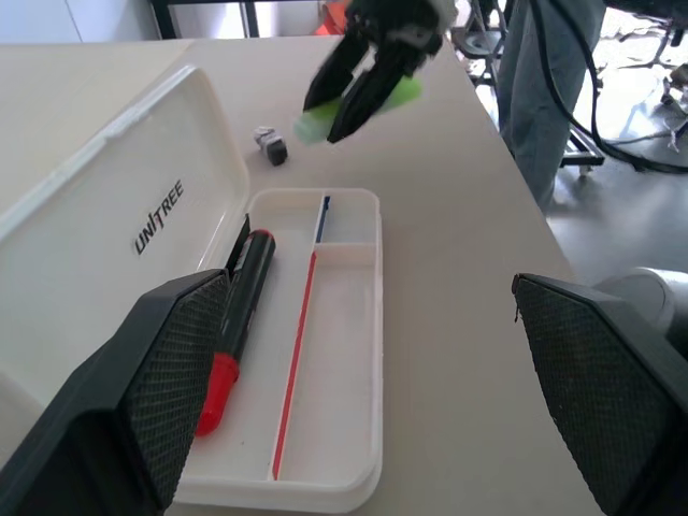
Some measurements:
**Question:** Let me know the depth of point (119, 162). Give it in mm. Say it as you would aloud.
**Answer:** one hundred fifty-seven millimetres

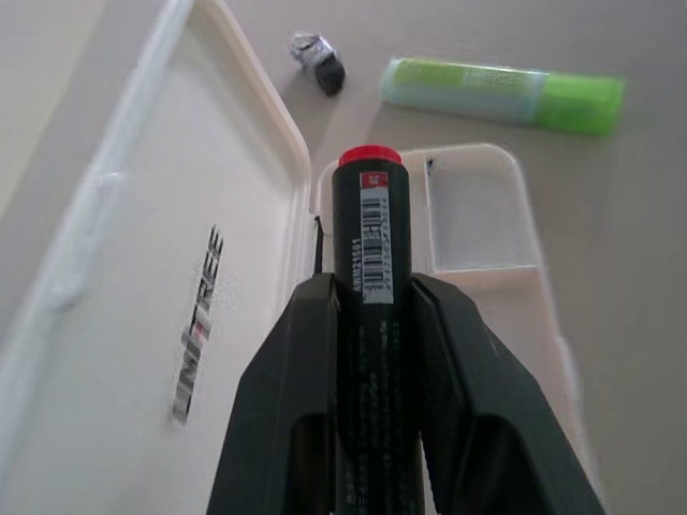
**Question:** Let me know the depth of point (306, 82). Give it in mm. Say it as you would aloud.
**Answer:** two hundred seventy-seven millimetres

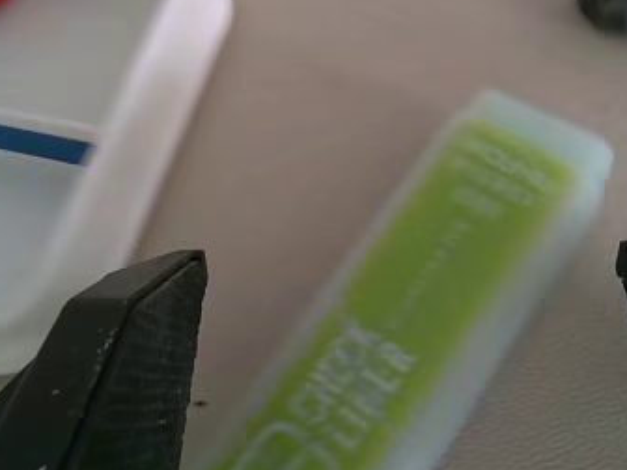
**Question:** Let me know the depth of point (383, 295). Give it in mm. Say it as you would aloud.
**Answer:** one hundred two millimetres

